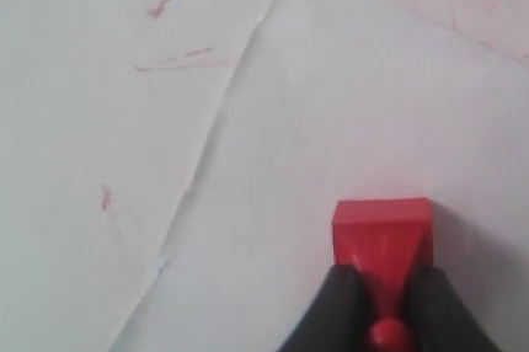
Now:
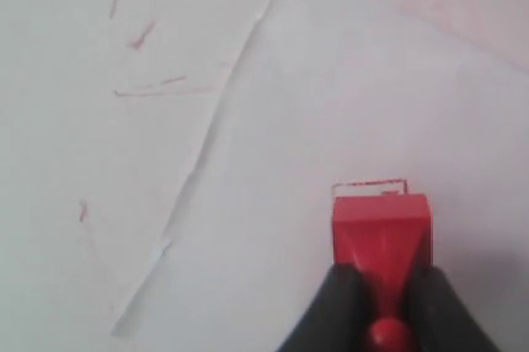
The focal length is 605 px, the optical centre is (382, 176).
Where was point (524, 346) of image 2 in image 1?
out of view
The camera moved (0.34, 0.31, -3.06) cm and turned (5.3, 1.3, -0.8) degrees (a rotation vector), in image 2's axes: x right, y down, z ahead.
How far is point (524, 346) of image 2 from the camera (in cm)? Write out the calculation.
In image 1: out of view, so can't triangulate
Estimated depth ≈ 17.1 cm
